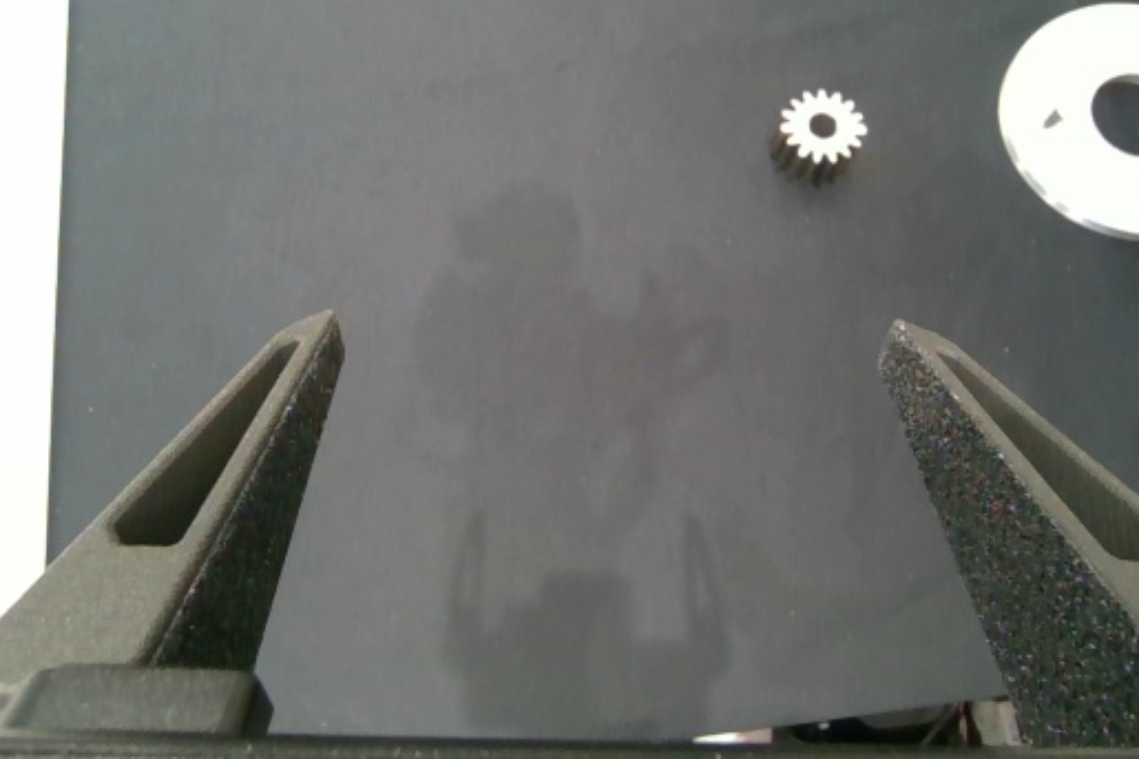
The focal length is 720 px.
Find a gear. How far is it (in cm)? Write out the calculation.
Pixel: (821, 131)
Edge pixels: (798, 175), (838, 93)
Size in pixels = sqrt((838 - 798)**2 + (175 - 93)**2) = 91 px
Real size ~ 4.5 cm
Depth = focal length * real size / size in pixels = 720 * 4.5 / 91 = 35.6 cm
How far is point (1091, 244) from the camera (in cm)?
37.2
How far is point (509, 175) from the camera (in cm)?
39.1
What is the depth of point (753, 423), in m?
0.356
